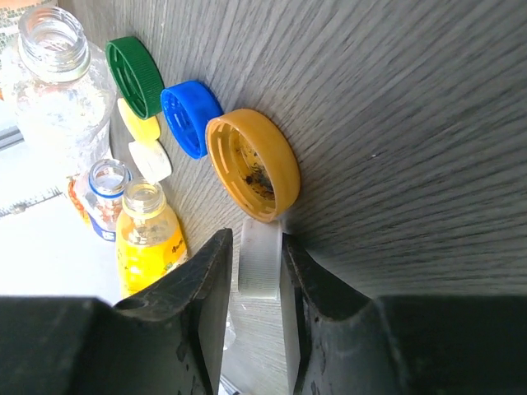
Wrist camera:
Q1. From the camera's view, is it untrue that the orange cap at pixel (275, 178) is not to the right of the white cap at pixel (149, 154)?
A1. Yes.

Q2. Which way do you tap the white cap at pixel (149, 154), right or left in this view, to close the gap between it and the orange cap at pixel (275, 178)?
A2. Right.

Q3. Someone ordered these by distance from the lens, farthest first: the white cap at pixel (149, 154), then the orange cap at pixel (275, 178). Is that correct or wrong?
A3. Correct.

Q4. If objects were handed over in order from the top of the image to the bottom, which of the yellow-labelled bottle at pixel (151, 246) or the orange cap at pixel (275, 178) would be handed over last?
A4. The yellow-labelled bottle.

Q5. Which way, right or left, should the yellow-labelled bottle at pixel (151, 246) be pushed, as seen from the camera, to bring it to the middle of the picture?
A5. Right.

